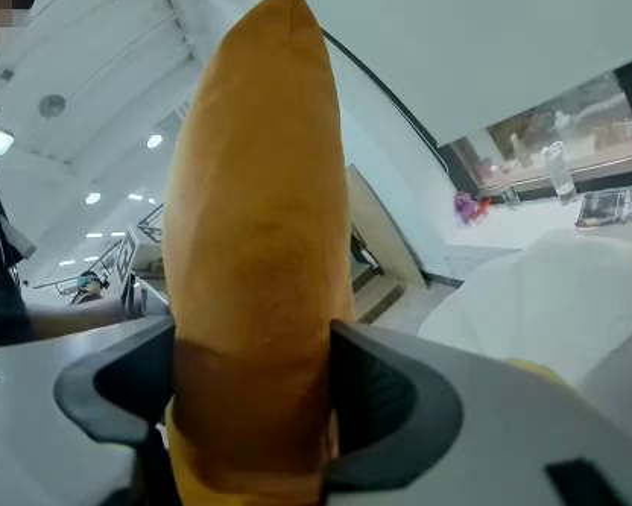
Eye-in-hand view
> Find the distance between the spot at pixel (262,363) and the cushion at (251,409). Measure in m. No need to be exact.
0.02 m.
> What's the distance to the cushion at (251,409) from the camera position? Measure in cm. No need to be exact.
9 cm.
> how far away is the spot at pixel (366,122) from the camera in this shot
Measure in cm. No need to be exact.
105 cm.
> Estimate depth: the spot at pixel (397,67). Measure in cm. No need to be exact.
86 cm.
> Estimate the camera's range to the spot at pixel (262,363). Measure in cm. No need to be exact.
9 cm.
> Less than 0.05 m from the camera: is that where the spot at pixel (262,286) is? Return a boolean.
False
